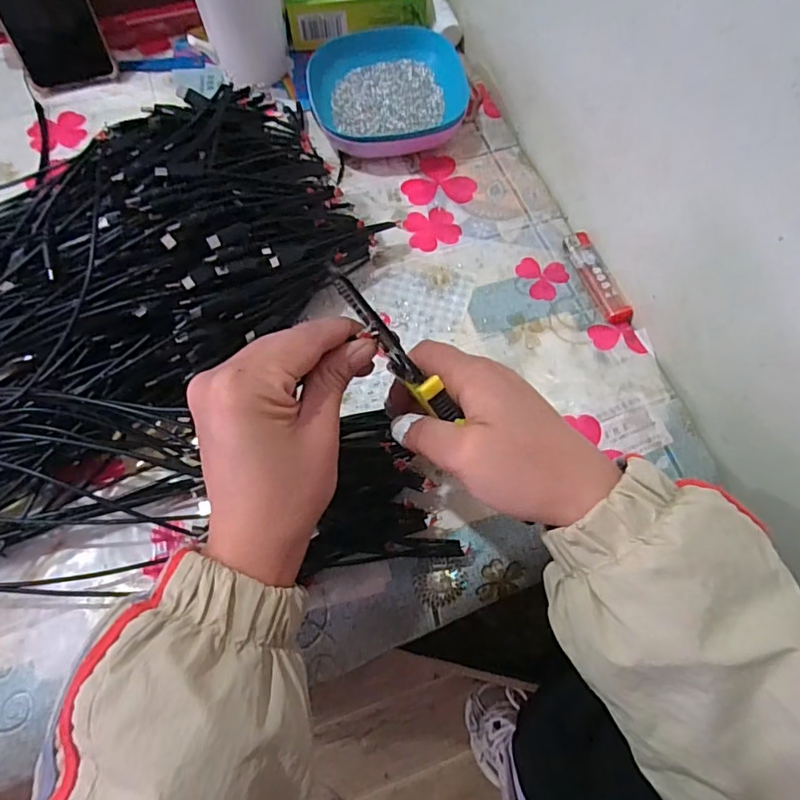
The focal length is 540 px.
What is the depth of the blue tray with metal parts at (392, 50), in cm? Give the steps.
Opposite edges: (307, 92), (470, 92)
Real size ~ 15.1 cm
Apparent size = 470 - 307 = 163 px
Distance from the camera = focal length * real size / apparent size = 540 * 15.1 / 163 = 50.0 cm
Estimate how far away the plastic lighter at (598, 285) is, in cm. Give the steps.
Opposite edges: (569, 235), (625, 325)
Real size ~ 8.6 cm
Apparent size = sqrt((625 - 569)**2 + (325 - 235)**2) = 106 px
Distance from the camera = focal length * real size / apparent size = 540 * 8.6 / 106 = 43.8 cm
